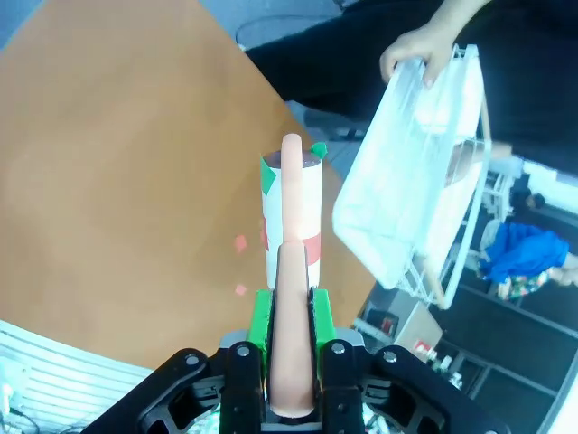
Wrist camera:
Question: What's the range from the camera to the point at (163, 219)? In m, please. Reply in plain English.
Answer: Seen from the camera, the point at (163, 219) lies at a depth of 0.521 meters.

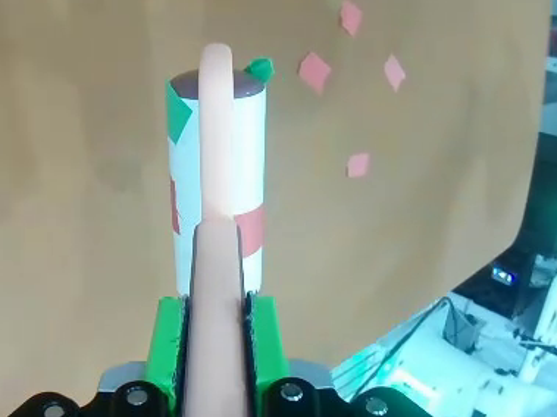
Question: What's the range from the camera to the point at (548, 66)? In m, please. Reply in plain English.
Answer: Seen from the camera, the point at (548, 66) lies at a depth of 1.633 meters.

